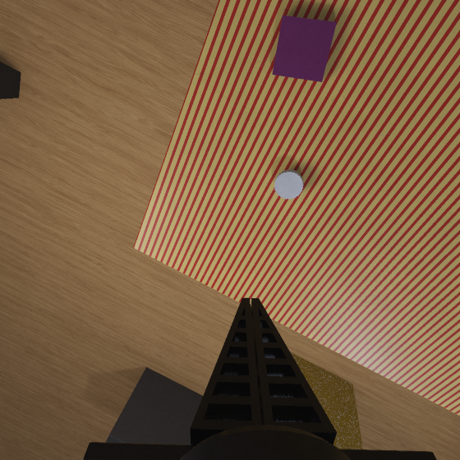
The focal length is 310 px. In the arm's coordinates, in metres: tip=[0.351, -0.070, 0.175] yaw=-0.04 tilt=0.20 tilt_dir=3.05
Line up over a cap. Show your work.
Cap: pixel (288, 184)
Going straight down, the gripper lands at: (279, 184)
Error right in the picture ~ 0.012 m
Error up in the picture ~ 0.001 m
Picture right, in the arm's axes = (cos(yaw), sin(yaw)) = (cos(-0.04), sin(-0.04)) = (0.999, -0.040)
Picture up, in the arm's axes = (-sin(yaw), cos(yaw)) = (0.040, 0.999)
Move = error right * picture right + error up * picture up = 0.012 * (0.999, -0.040) + 0.001 * (0.040, 0.999) = (0.012, 0.001) m
Target = tip + move = (0.351, -0.070) + (0.012, 0.001) = (0.363, -0.069) m
Distance to move = sqrt(0.012**2 + 0.001**2) = 0.012 m
Lined up before the move (within 0.02 m)? 0.012 < 0.02, so yes
